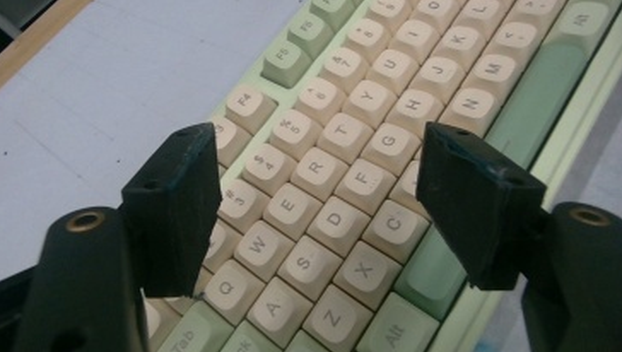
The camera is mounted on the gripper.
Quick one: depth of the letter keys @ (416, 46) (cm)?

~16.2 cm

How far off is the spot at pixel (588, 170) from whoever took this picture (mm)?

~150 mm

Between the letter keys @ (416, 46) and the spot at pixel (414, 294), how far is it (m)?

~0.104 m

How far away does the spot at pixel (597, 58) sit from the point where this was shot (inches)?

~5.8 in

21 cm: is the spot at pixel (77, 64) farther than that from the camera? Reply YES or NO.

YES

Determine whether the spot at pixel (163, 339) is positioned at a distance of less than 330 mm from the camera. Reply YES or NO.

YES

